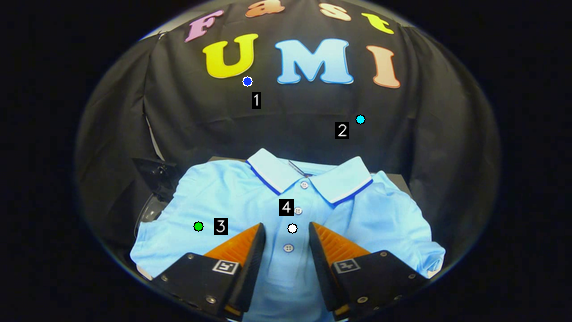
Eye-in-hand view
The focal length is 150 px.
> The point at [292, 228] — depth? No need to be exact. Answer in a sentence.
In camera coordinates, the point at [292, 228] has a depth of 138 millimetres.
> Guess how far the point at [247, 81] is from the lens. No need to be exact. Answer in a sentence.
Seen from the camera, the point at [247, 81] lies at a depth of 587 millimetres.
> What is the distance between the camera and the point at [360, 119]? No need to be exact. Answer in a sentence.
The point at [360, 119] sits 617 millimetres from the camera.
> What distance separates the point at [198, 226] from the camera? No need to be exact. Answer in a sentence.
In camera coordinates, the point at [198, 226] has a depth of 130 millimetres.
